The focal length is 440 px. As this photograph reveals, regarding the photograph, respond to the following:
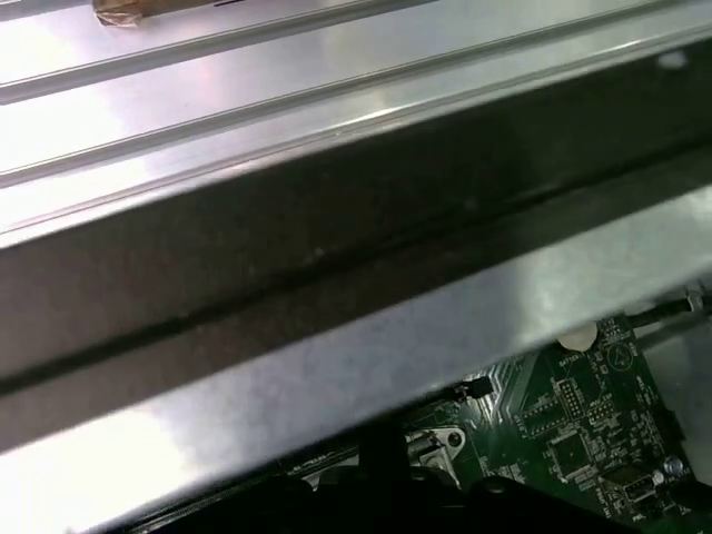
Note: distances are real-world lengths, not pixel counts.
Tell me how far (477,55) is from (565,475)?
0.20 meters

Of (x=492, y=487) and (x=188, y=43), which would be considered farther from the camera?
(x=188, y=43)

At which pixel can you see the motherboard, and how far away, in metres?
[579,435], 0.186 metres

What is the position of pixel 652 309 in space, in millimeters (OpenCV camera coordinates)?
(148, 19, 217)

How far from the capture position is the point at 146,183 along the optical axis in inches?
7.76

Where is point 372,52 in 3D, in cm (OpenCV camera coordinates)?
(0.9, -11.0, 22.1)

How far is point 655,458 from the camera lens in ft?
0.62

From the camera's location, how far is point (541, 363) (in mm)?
189

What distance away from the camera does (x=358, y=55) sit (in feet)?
0.72

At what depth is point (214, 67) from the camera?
0.21 metres

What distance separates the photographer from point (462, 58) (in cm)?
22.7

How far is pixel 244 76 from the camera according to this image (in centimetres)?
21.0

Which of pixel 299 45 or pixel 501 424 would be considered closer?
pixel 501 424

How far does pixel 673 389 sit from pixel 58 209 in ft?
0.97

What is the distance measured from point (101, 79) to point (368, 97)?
0.408 feet

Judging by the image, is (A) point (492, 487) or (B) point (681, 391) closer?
(A) point (492, 487)

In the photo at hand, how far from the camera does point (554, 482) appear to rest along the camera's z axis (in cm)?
18.2

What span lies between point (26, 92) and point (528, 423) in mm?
263
